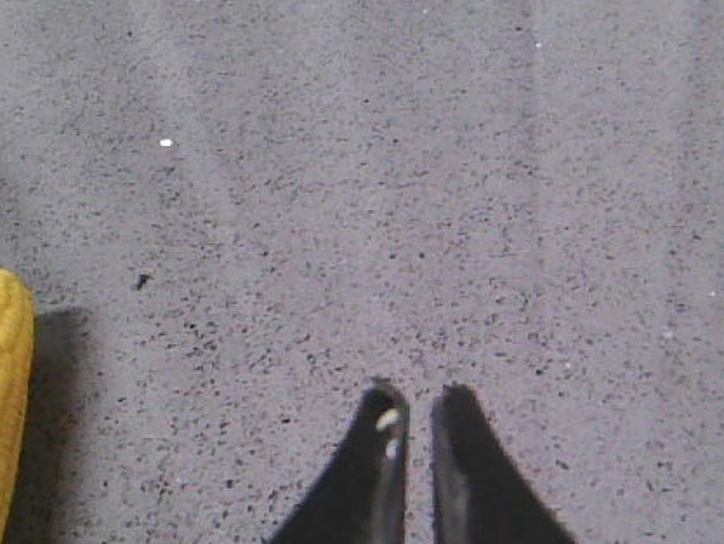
Between pixel (111, 108) and pixel (460, 390), the one lying at greater depth is pixel (111, 108).
The segment joining pixel (179, 190) and pixel (249, 174) has a length of 3.1 cm.
Of the two, pixel (249, 174) and pixel (240, 424), the farther is pixel (249, 174).
Pixel (179, 190) is at a depth of 38.5 cm.
